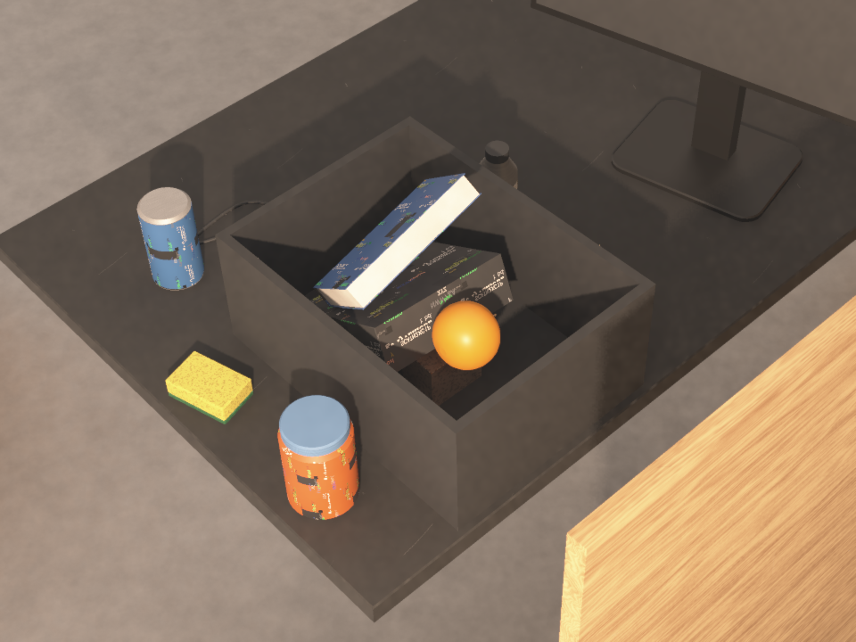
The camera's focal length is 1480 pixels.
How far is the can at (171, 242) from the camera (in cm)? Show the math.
True size ≈ 13.2 cm
Edge pixels: (159, 188), (183, 288)
Size in pixels = √((183 − 159)² + (288 − 188)²) = 103 px
Depth = focal length × true size ÷ size in pixels = 1480 × 13.2 ÷ 103 = 189.7 cm
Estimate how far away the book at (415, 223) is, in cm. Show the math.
True size ≈ 21.4 cm
Edge pixels: (329, 306), (463, 177)
Size in pixels = √((463 − 329)² + (306 − 177)²) = 186 px
Depth = focal length × true size ÷ size in pixels = 1480 × 21.4 ÷ 186 = 170.3 cm
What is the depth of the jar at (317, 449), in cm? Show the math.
True size ≈ 14.0 cm
Edge pixels: (311, 395), (325, 518)
Size in pixels = √((325 − 311)² + (518 − 395)²) = 124 px
Depth = focal length × true size ÷ size in pixels = 1480 × 14.0 ÷ 124 = 167.1 cm
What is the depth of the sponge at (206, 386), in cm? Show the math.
True size ≈ 9.3 cm
Edge pixels: (174, 370), (244, 404)
Size in pixels = √((244 − 174)² + (404 − 370)²) = 78 px
Depth = focal length × true size ÷ size in pixels = 1480 × 9.3 ÷ 78 = 176.5 cm
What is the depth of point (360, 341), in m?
1.637
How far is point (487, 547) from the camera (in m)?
2.629
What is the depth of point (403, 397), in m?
1.532
